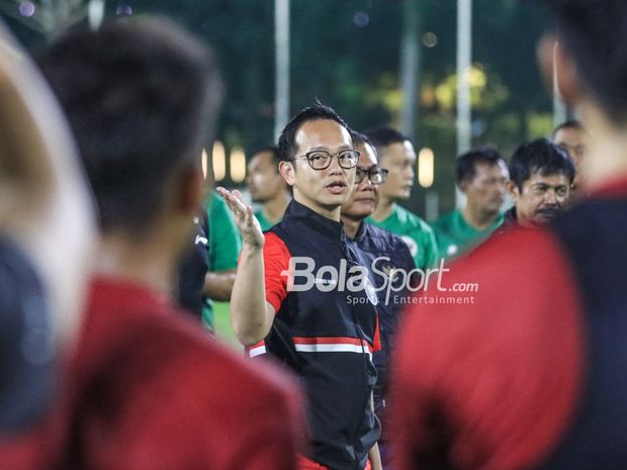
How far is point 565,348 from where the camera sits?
2.77 metres

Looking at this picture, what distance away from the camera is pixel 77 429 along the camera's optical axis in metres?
2.72

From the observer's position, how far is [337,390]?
8.31m

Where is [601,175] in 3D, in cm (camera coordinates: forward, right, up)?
(301, 40, 8)

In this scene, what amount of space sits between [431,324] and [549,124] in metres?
49.6

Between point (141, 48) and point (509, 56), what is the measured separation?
50.1 meters

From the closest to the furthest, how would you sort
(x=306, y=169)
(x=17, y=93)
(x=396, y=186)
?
(x=17, y=93) < (x=306, y=169) < (x=396, y=186)

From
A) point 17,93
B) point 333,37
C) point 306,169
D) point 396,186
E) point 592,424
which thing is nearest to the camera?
point 17,93

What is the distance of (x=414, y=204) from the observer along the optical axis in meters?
49.7

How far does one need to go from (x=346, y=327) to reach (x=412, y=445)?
5354mm

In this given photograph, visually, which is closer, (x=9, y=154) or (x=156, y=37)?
(x=9, y=154)

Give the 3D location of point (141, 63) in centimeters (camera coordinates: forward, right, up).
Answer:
(301, -24, 24)

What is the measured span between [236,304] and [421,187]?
4311 centimetres

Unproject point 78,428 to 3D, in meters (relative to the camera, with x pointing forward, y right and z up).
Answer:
(2.72, -0.30, -0.24)

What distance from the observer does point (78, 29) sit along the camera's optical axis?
3236mm

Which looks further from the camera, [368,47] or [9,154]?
[368,47]

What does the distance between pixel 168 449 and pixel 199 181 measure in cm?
53

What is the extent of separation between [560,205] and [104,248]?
8.30 metres

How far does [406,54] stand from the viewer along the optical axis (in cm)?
5331

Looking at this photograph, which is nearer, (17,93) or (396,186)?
(17,93)

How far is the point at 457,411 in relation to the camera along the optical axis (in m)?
2.97

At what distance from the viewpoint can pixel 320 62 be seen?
51875 mm

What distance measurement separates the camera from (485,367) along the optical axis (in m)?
2.89
